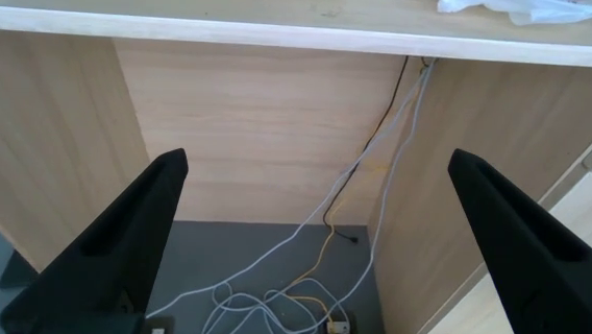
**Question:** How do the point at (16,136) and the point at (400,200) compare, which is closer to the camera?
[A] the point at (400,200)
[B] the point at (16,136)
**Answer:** B

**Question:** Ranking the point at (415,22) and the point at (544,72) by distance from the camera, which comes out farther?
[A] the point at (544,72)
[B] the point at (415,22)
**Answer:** A

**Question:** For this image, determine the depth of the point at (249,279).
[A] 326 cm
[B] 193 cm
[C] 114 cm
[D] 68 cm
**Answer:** C

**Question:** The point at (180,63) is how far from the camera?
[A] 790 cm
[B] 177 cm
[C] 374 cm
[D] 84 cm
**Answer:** D

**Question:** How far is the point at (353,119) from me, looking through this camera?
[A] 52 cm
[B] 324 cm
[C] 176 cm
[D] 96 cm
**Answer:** D

